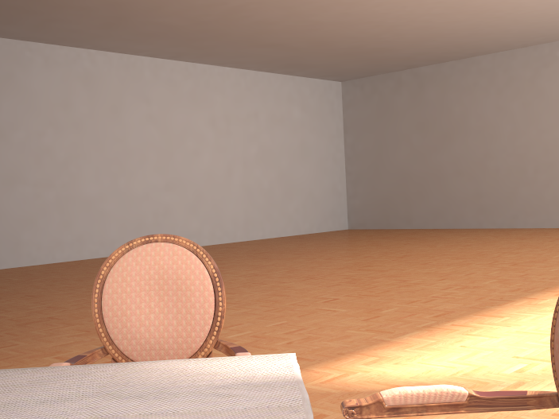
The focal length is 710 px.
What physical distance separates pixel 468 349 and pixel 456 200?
1304cm

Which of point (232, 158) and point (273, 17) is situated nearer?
point (273, 17)

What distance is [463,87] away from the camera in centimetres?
1681

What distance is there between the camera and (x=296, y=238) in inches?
654

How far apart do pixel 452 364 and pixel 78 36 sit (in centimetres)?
1035

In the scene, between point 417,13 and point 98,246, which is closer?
point 417,13

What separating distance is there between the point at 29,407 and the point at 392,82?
17601 millimetres

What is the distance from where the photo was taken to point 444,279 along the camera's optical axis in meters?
7.84

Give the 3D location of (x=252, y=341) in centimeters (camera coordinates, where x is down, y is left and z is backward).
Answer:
(94, 19, -498)

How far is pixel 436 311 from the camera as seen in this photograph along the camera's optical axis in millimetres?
5849

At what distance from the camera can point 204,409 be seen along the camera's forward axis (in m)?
1.16

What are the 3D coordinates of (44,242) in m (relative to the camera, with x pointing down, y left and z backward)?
(0.59, 4.26, -12.71)

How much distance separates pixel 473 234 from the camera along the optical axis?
1465cm

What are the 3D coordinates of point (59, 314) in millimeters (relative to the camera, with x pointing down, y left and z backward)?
(1003, 2106, -6678)

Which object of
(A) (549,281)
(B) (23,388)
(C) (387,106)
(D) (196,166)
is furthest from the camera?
(C) (387,106)

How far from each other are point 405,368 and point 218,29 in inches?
379

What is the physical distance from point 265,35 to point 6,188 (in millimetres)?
5409

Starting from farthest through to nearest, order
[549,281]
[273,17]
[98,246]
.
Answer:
[98,246] > [273,17] > [549,281]

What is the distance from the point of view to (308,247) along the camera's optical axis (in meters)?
13.5

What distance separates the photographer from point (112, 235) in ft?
45.2

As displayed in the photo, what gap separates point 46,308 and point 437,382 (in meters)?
4.65

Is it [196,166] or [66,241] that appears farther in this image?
[196,166]

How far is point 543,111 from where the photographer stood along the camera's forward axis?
1554 cm
